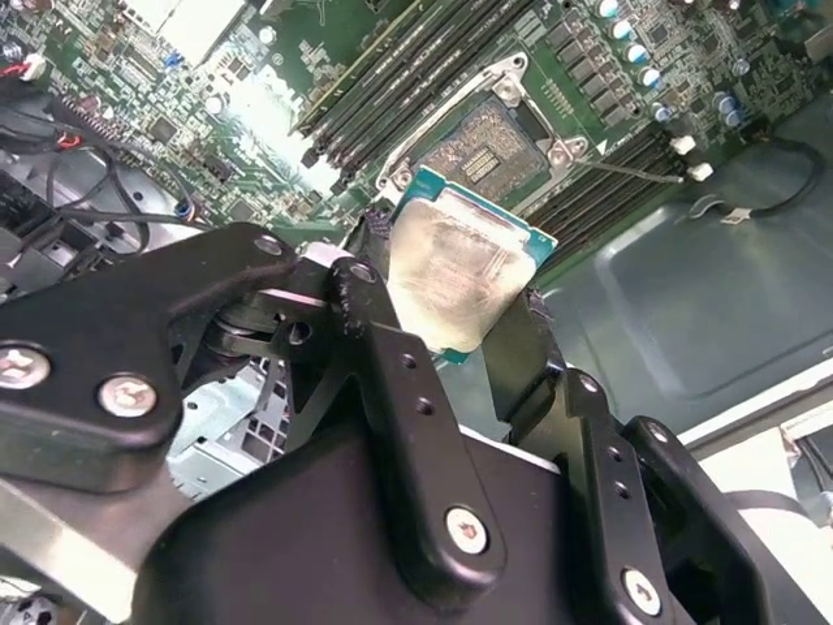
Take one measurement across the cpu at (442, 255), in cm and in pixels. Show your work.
Real span ~ 4.3 cm
Edges: (392, 215), (507, 307)
Span in pixels = sqrt((507 - 392)**2 + (307 - 215)**2) = 147 px
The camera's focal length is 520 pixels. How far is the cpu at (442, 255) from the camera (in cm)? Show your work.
Depth = focal length * real span / span in pixels = 520 * 4.3 / 147 = 15.2 cm
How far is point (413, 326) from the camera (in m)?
0.156
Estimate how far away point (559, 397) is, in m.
0.115
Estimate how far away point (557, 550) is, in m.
0.075
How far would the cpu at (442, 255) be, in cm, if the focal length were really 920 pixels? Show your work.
Depth = focal length * real span / span in pixels = 920 * 4.3 / 147 = 26.9 cm
